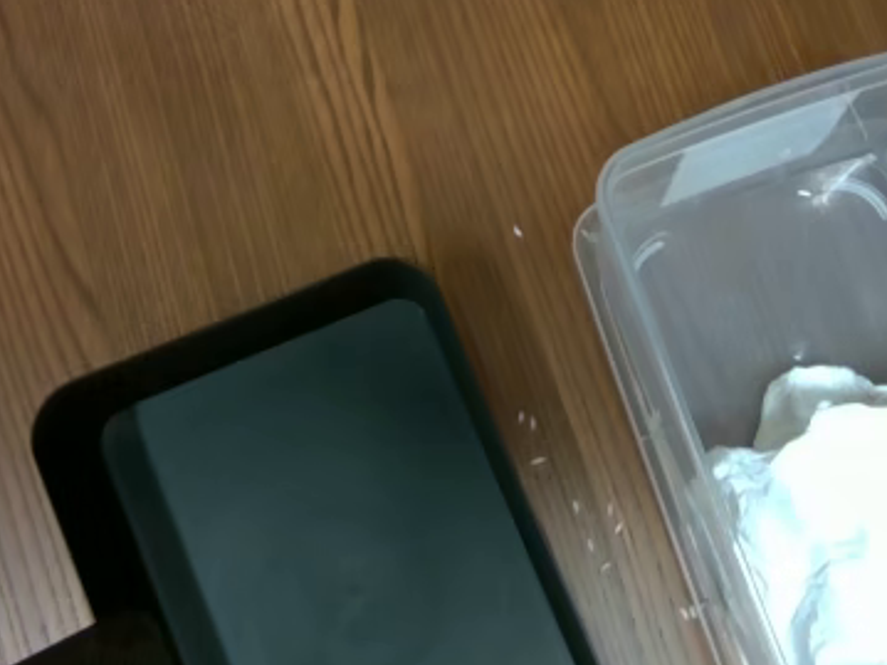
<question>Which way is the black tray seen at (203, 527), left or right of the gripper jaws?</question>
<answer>The black tray seen at (203, 527)? left.</answer>
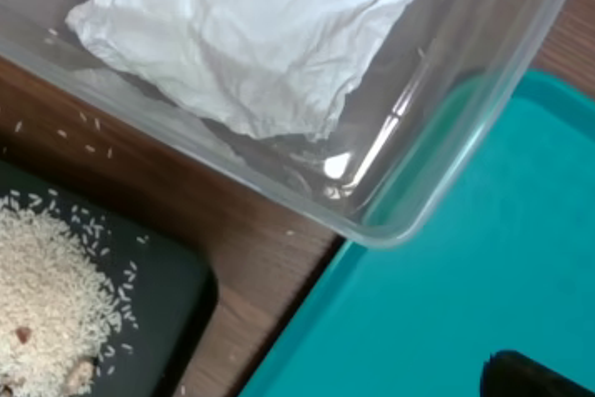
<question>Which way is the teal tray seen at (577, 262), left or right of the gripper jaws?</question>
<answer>The teal tray seen at (577, 262)? right.</answer>
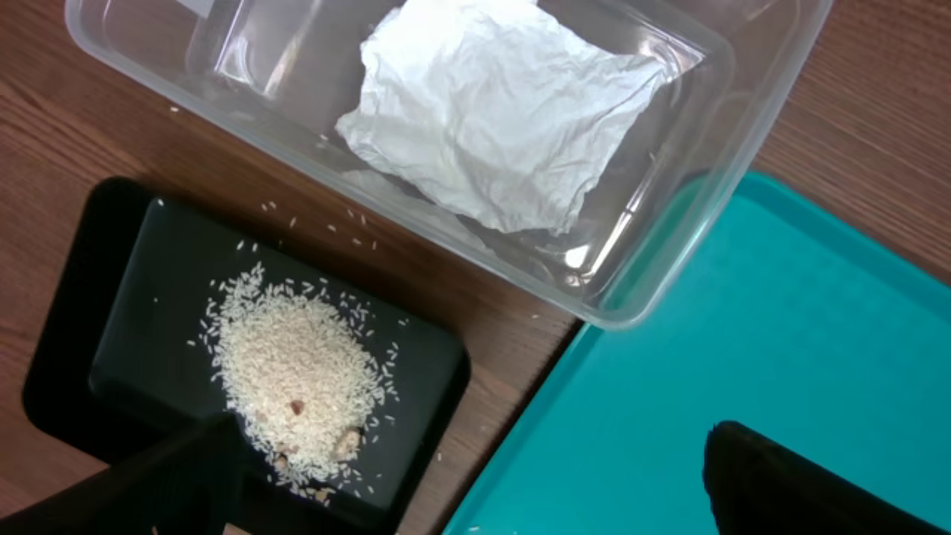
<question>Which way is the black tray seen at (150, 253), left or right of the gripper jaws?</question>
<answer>The black tray seen at (150, 253)? left.</answer>
